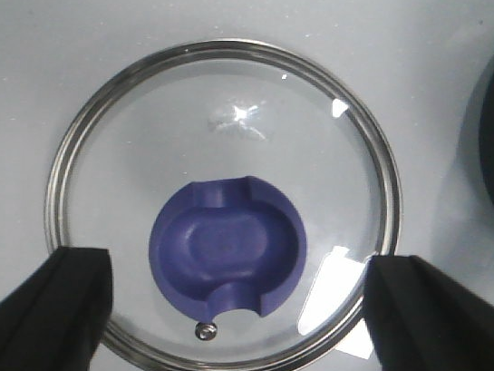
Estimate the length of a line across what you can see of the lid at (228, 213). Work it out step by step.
Actual size ≈ 17.2 cm
Opposite edges: (139, 61), (314, 359)
Size in the image = sqrt((314 - 139)^2 + (359 - 61)^2) = 346 px
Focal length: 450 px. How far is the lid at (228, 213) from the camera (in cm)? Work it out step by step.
Distance = focal length * actual size / size in the image = 450 * 17.2 / 346 = 22.4 cm
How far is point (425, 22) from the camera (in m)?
0.213
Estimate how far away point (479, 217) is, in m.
0.228
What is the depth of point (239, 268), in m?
0.179
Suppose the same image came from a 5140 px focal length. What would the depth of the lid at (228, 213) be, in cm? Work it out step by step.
Distance = focal length * actual size / size in the image = 5140 * 17.2 / 346 = 255.5 cm
